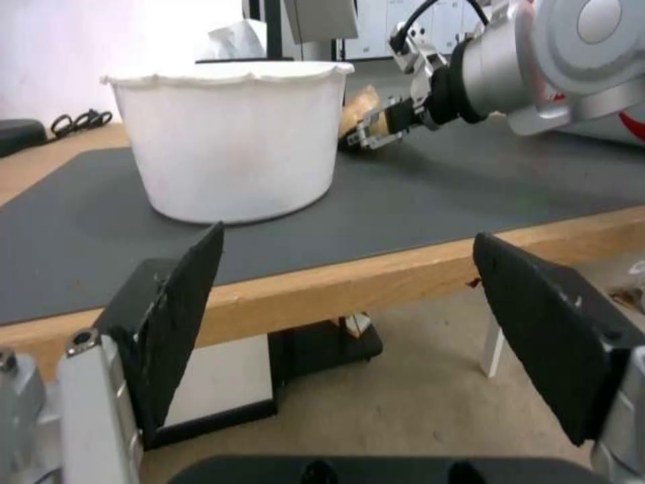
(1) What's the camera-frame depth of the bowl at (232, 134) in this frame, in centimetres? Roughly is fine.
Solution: 25cm
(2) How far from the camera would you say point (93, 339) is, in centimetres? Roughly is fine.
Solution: 8cm
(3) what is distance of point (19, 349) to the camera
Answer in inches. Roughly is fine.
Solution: 7in
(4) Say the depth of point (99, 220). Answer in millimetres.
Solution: 305mm
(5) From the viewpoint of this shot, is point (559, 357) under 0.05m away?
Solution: No
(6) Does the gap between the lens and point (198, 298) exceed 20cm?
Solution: No
